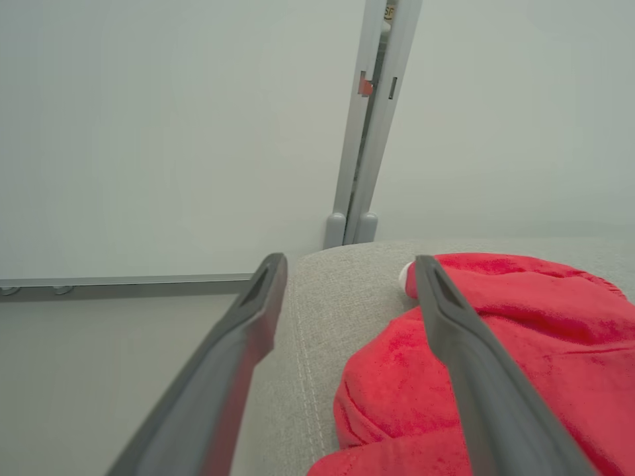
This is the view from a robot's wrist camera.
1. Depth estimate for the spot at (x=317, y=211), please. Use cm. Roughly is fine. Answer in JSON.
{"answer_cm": 65}
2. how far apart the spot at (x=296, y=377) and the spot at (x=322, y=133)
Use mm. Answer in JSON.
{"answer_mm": 412}
